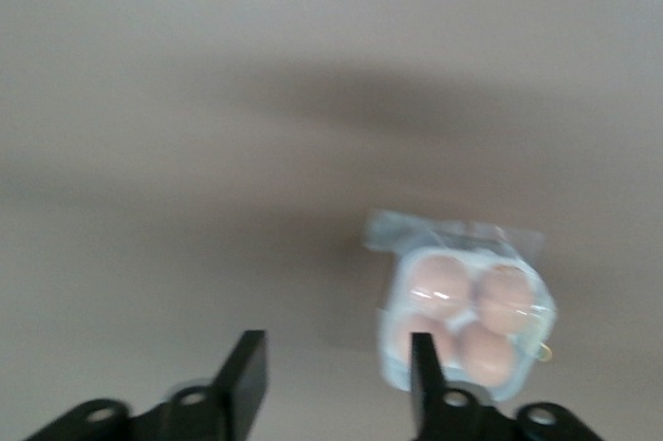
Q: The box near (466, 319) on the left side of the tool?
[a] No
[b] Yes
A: [a] No
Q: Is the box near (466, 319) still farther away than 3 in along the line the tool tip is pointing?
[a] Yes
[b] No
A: [a] Yes
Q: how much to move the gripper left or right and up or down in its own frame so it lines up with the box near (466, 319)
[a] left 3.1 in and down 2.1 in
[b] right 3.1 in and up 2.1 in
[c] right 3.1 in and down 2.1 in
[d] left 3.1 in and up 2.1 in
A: [c] right 3.1 in and down 2.1 in
